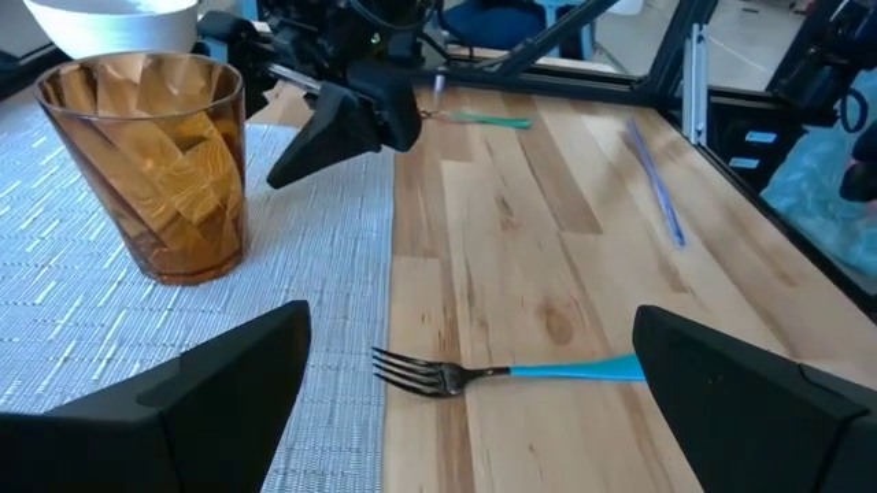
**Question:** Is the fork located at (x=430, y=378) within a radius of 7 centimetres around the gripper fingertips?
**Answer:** No

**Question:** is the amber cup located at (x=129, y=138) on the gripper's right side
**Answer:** No

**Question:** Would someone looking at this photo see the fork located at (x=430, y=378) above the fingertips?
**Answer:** No

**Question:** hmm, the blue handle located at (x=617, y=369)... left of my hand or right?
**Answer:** Right

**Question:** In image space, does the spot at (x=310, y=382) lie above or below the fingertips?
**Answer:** Below

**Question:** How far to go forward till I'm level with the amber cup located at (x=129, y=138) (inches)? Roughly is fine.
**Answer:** 4 inches

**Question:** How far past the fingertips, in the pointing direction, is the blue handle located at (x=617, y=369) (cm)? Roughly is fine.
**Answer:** 13 centimetres

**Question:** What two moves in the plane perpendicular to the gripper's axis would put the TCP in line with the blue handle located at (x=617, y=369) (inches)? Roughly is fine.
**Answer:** Right: 4 inches, down: 4 inches

